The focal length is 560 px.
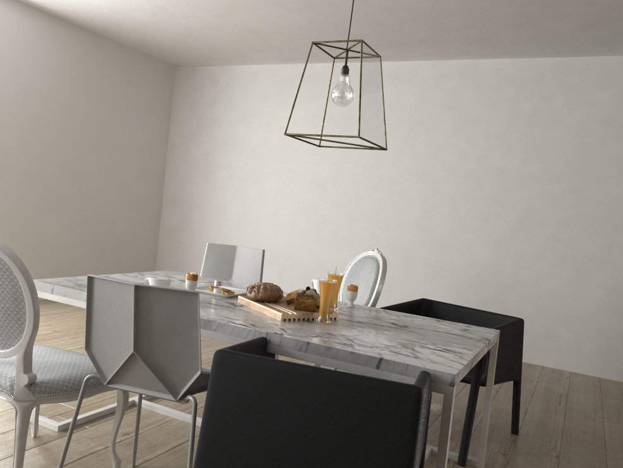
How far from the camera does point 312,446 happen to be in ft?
4.62

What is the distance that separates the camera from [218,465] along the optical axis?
146 centimetres

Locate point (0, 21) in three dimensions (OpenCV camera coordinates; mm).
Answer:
(-2341, -1601, 4212)

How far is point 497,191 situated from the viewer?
4485mm

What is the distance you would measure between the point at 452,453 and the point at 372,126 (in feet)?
4.68

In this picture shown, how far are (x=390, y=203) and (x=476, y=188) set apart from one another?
74cm

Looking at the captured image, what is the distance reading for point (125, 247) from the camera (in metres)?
5.61

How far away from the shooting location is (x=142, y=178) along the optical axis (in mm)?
5714

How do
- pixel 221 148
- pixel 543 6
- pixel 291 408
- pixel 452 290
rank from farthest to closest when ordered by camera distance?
pixel 221 148 > pixel 452 290 > pixel 543 6 > pixel 291 408

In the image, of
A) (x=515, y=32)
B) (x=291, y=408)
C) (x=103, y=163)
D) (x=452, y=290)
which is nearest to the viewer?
(x=291, y=408)

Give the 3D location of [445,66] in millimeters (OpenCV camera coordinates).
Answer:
(1122, -1407, 4682)

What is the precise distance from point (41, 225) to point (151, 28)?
6.24ft

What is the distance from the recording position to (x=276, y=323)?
2.00 meters

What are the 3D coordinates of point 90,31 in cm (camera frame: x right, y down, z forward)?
(-195, -179, 495)

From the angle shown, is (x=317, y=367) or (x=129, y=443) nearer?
(x=317, y=367)

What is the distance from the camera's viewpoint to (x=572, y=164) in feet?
13.9

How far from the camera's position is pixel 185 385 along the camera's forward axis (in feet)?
5.26

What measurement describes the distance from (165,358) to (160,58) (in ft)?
15.5

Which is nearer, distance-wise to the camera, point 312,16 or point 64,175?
point 312,16

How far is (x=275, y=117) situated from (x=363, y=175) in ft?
3.58

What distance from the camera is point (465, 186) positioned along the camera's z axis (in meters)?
4.60

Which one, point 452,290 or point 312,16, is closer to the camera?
point 312,16

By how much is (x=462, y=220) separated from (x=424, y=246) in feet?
1.27
